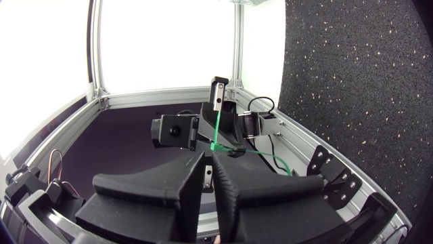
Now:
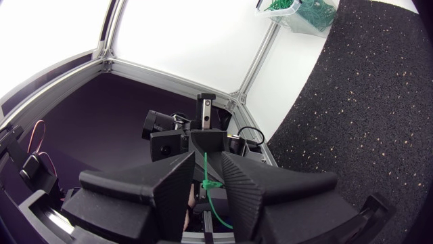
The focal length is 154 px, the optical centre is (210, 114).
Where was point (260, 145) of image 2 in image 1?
[271, 111]
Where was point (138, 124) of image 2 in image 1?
[153, 154]
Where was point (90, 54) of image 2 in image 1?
[85, 97]
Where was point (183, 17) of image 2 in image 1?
[155, 34]
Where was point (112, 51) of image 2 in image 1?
[103, 88]
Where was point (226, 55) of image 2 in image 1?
[208, 51]
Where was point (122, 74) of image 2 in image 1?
[120, 106]
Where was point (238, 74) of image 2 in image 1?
[225, 64]
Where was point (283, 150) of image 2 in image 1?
[294, 105]
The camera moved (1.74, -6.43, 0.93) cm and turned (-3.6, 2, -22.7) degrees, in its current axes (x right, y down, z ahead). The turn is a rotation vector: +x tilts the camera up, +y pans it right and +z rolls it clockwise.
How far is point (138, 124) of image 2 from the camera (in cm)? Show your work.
Same point in image 1: (153, 154)
Lens distortion: too large to triangulate
Estimated depth ~ 185.4 cm
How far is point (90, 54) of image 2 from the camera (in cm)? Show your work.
Same point in image 1: (85, 97)
Lens distortion: too large to triangulate
Estimated depth ~ 50.9 cm
